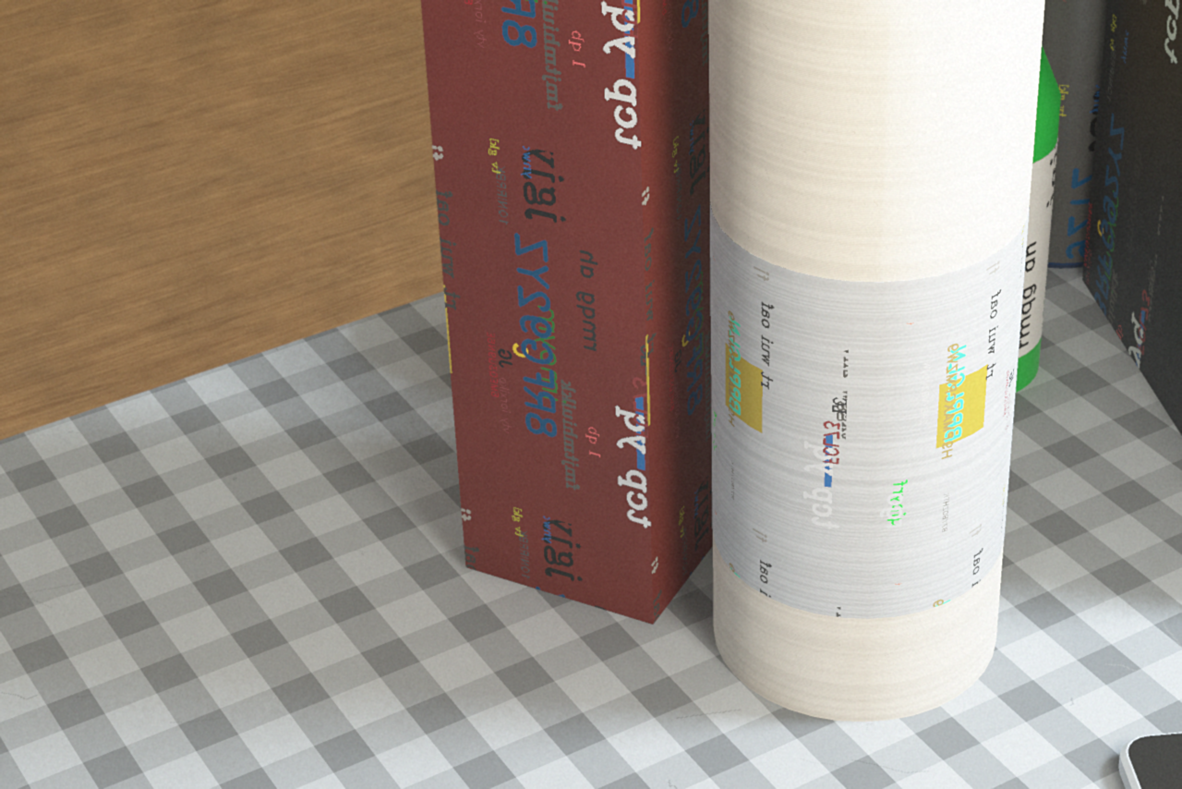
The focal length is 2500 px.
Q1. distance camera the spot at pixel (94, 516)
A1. 84.4 cm

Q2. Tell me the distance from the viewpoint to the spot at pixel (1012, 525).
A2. 82.4 cm

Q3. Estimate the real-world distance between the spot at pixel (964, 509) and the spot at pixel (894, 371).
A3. 5.9 cm

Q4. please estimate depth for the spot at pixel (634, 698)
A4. 76.0 cm

